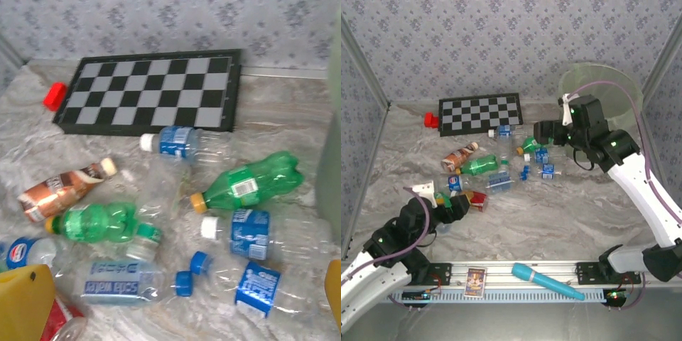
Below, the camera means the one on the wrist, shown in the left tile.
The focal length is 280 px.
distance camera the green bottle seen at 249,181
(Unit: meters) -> 0.372 m
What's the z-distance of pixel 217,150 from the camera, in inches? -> 16.3 in
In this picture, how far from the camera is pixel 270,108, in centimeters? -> 48.7 cm
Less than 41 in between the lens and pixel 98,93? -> yes
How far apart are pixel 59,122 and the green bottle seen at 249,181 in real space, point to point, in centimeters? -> 39.2 cm
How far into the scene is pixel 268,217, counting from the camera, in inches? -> 13.7 in
